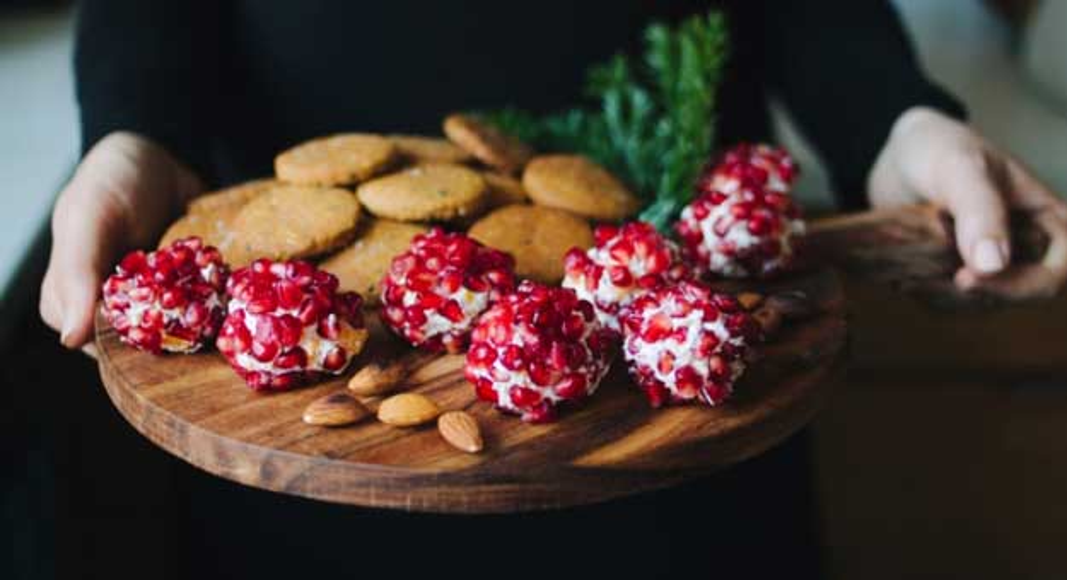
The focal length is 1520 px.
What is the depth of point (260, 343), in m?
0.531
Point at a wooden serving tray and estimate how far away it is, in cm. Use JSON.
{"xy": [511, 447], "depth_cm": 51.3}
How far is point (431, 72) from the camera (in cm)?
81.1
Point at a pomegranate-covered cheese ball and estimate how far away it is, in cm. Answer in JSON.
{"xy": [289, 324], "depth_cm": 53.7}
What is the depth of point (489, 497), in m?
0.500
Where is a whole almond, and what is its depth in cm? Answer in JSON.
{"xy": [335, 410], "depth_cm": 52.1}
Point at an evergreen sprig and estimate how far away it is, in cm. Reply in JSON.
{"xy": [644, 115], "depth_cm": 71.9}
